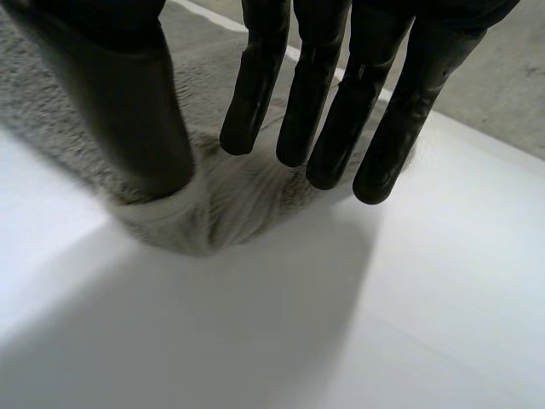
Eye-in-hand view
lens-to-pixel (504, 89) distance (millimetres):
524
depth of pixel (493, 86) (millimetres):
528
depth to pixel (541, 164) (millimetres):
512
